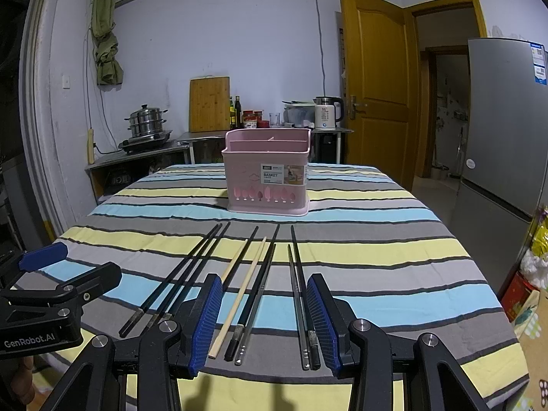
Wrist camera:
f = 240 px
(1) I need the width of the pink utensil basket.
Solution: 0.138 m
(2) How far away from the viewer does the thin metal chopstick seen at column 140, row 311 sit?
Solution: 0.218 m
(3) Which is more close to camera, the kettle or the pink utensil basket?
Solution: the pink utensil basket
